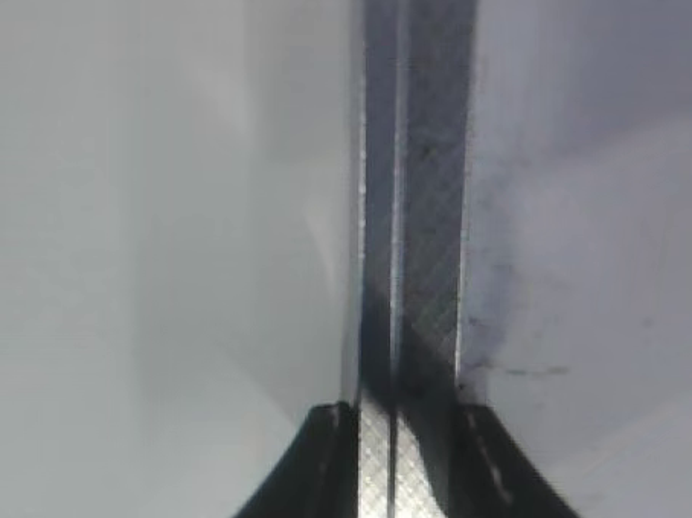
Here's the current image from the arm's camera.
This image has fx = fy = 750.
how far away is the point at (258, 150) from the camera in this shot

I'd estimate 0.104 m.

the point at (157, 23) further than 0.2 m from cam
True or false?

false

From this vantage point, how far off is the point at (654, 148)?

I'd estimate 0.103 m.

